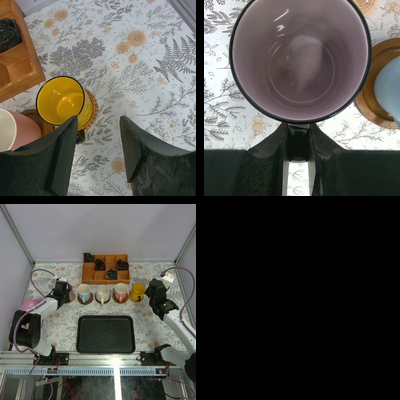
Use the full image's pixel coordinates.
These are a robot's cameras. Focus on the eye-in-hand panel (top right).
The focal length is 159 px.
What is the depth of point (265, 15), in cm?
10.5
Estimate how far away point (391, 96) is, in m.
0.140
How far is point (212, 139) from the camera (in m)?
0.202
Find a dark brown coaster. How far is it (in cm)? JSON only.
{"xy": [375, 108], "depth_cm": 19.2}
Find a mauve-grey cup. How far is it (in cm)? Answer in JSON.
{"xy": [299, 61], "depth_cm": 15.6}
